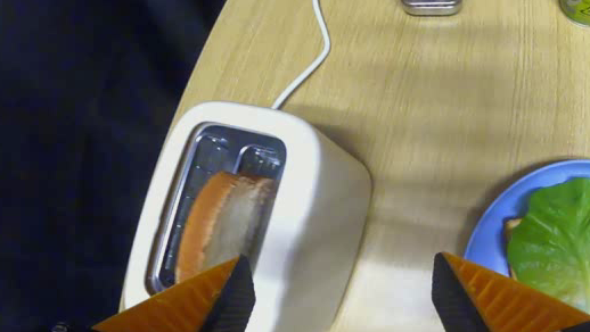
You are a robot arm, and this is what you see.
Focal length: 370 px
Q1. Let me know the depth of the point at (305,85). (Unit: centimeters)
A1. 43.3

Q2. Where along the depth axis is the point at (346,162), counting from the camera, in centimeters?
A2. 28.6

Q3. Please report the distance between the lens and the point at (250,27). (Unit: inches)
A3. 19.4

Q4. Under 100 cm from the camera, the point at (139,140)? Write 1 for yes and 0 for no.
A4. 1

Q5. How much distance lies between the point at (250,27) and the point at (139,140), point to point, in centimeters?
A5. 45.9

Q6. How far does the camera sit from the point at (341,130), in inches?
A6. 15.8

